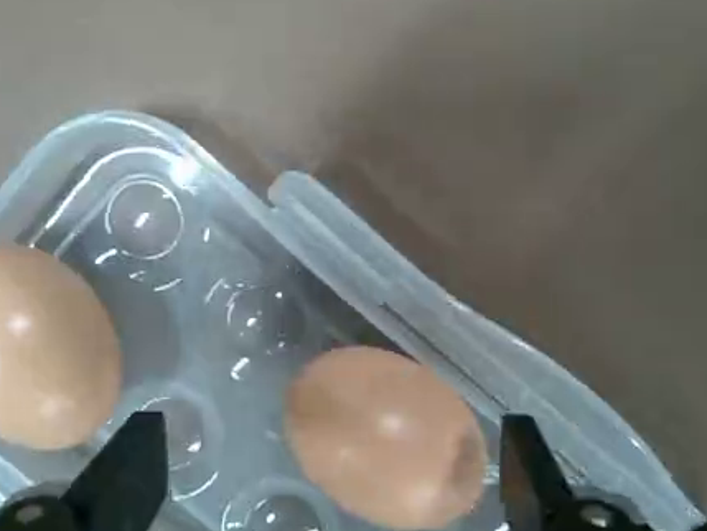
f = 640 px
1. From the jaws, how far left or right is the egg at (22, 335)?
7.9 centimetres left.
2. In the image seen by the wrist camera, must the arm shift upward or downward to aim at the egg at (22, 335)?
Up.
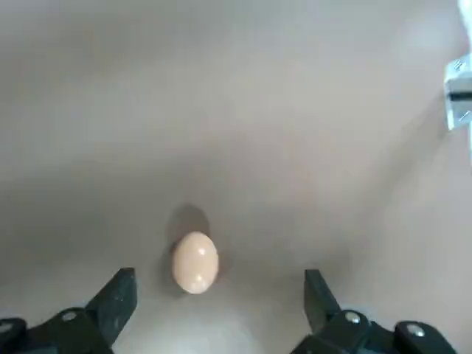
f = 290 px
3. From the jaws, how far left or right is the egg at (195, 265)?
2.9 centimetres left.
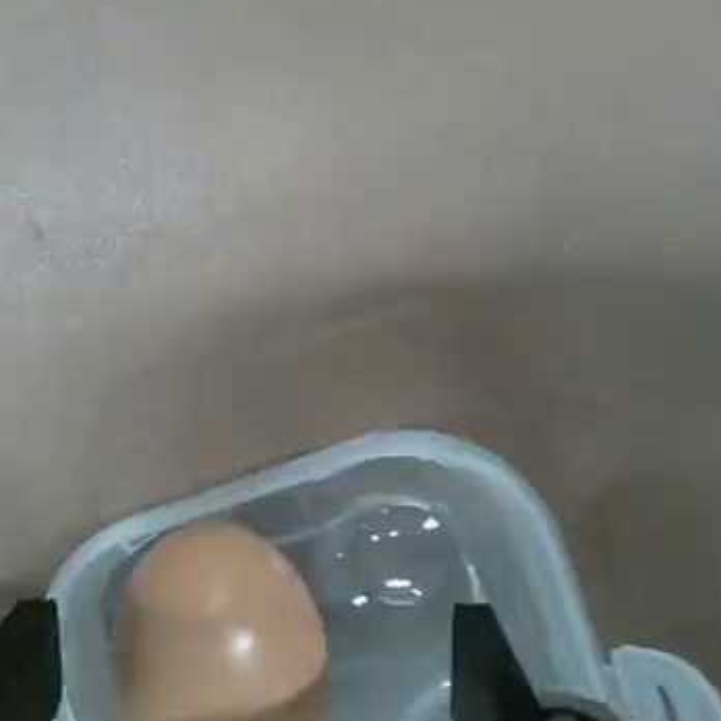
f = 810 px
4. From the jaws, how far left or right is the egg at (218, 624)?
0.7 centimetres left.
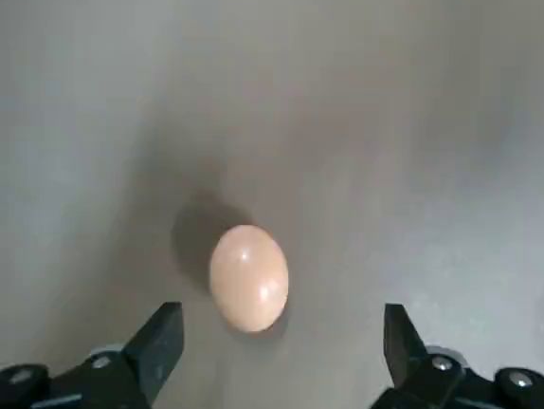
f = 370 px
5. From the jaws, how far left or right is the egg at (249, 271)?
1.8 centimetres left.
